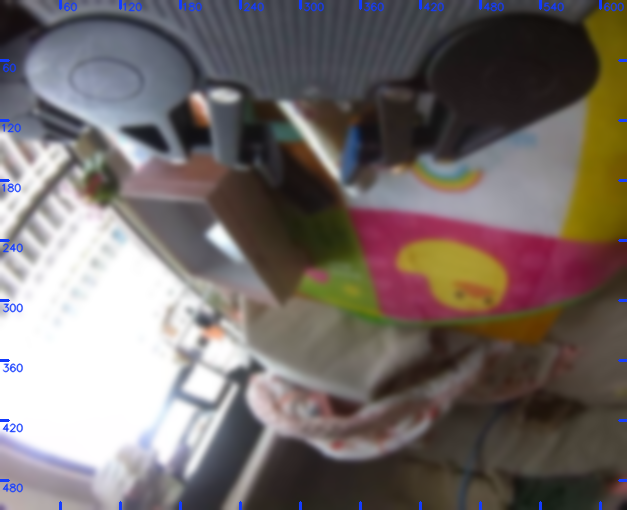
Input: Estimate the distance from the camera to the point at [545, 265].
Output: 19.5 cm
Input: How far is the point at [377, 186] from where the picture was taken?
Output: 23.6 cm
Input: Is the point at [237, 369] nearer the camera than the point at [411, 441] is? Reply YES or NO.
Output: NO
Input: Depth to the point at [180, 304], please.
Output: 220.7 cm
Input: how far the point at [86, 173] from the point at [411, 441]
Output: 196.6 cm
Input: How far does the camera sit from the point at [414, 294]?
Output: 34.2 cm
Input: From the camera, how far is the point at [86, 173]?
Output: 134.1 cm
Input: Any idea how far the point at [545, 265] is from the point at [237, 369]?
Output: 271.8 cm
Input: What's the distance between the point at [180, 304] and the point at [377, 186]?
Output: 232.4 cm
